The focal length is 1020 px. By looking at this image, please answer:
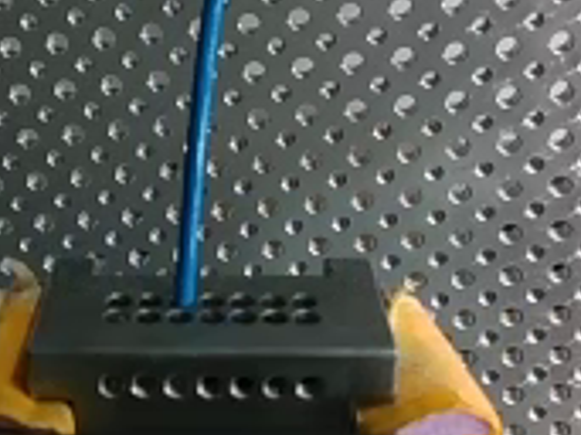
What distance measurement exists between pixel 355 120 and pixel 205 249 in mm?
88

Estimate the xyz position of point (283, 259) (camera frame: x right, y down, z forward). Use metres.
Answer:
(-0.003, 0.019, 0.452)

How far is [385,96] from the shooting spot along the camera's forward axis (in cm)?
42.1

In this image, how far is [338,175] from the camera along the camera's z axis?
0.44 m

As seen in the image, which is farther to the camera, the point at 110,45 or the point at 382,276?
the point at 382,276

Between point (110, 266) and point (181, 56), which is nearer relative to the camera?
point (181, 56)

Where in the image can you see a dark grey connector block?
(212, 324)

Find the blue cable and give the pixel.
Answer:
(202, 96)

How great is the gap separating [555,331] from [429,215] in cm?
7.7

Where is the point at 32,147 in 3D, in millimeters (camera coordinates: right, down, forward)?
(-111, -30, 433)

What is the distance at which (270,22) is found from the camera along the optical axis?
408mm

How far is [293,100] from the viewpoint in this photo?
1.383 ft

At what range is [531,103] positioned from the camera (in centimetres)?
42.1

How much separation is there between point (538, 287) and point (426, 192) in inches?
2.60

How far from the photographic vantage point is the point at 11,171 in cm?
43.7

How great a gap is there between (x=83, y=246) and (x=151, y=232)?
3.2cm

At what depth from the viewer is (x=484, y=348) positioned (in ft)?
1.53

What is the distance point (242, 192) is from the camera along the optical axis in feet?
1.44
